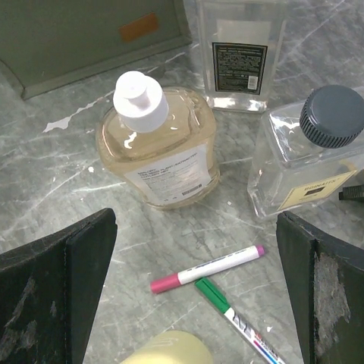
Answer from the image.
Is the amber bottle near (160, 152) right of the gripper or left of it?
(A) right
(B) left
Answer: B
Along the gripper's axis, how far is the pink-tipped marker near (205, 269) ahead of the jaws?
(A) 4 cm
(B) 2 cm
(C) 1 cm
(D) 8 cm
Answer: A
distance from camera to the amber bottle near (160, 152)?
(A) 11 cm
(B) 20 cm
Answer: B
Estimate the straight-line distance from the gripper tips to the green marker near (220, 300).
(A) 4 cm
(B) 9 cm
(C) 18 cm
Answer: C
